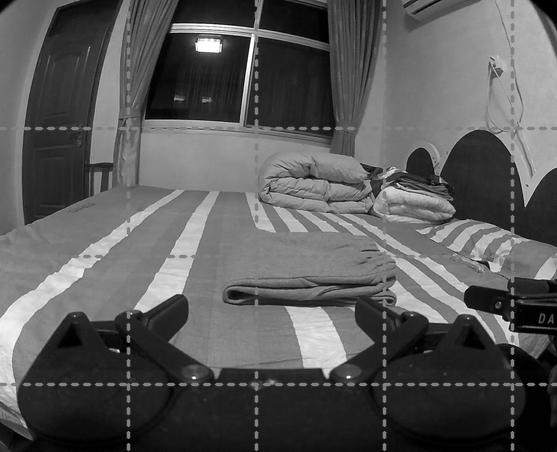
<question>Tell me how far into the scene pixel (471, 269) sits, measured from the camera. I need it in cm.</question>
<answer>59.4 centimeters.</answer>
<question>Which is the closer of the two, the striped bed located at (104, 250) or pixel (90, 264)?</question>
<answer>Pixel (90, 264).</answer>
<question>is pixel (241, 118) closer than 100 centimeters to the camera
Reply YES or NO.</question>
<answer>NO.</answer>
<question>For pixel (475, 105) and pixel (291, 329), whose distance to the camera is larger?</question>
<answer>Pixel (475, 105).</answer>
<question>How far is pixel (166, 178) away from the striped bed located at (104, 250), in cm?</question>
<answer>149.0 centimeters.</answer>
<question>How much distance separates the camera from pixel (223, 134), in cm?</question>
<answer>182.6 centimeters.</answer>
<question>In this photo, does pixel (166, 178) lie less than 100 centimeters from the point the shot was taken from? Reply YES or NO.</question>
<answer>NO.</answer>
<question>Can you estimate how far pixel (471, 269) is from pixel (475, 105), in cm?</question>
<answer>110.4 centimeters.</answer>
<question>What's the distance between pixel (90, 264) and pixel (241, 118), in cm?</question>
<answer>176.2 centimeters.</answer>
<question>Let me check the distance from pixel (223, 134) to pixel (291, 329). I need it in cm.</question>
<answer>181.3 centimeters.</answer>
